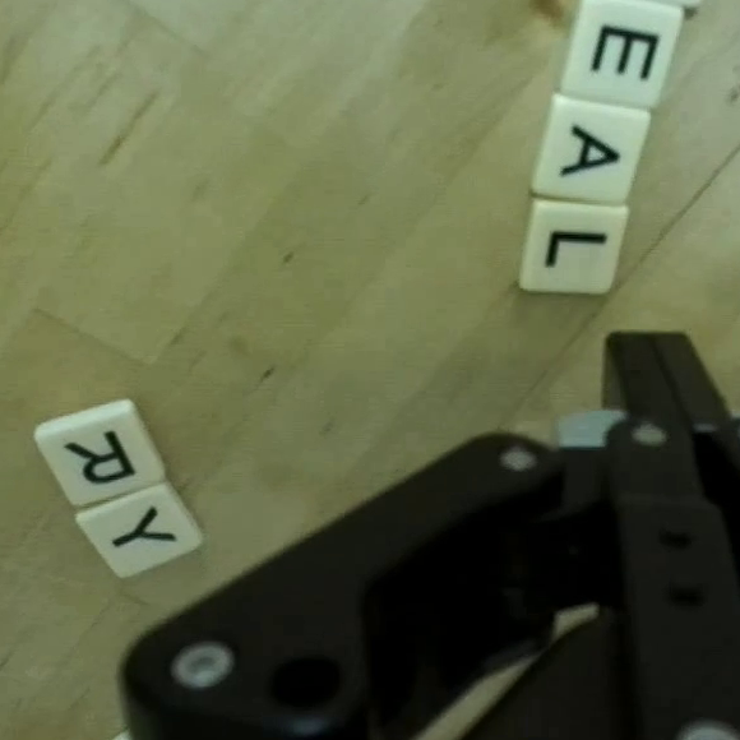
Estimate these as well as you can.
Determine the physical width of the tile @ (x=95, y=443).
0.020 metres

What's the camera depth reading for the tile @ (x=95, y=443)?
0.177 metres

